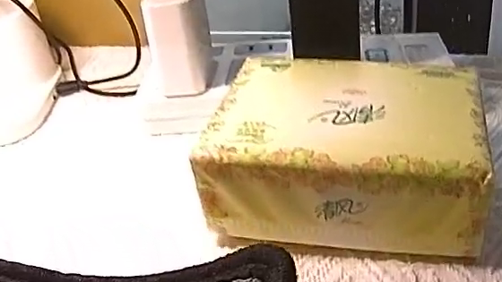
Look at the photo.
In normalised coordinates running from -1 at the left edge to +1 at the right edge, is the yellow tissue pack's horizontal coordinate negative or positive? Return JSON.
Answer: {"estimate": "positive"}
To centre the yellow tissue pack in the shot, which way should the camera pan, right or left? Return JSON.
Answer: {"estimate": "right"}
